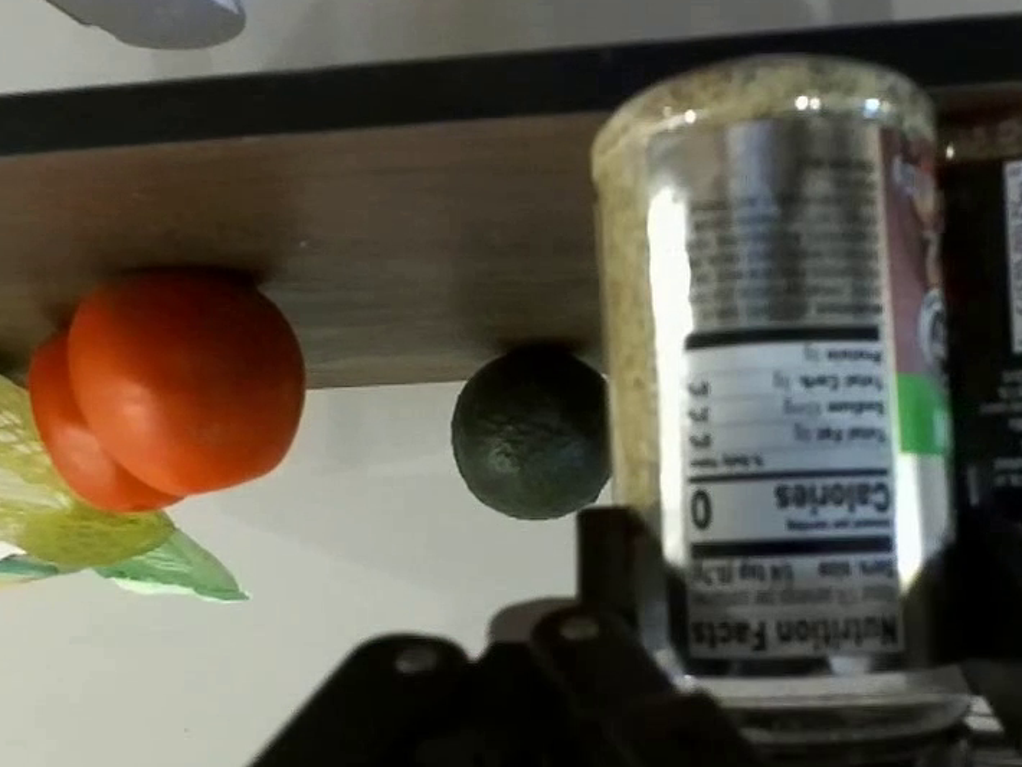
Horizontally speaking, is the spice shaker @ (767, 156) between the avocado and the right edge of the image? -> Yes
If the photo were rotated 180 degrees, which side of the spice shaker would the avocado be on, left or right? -> Right
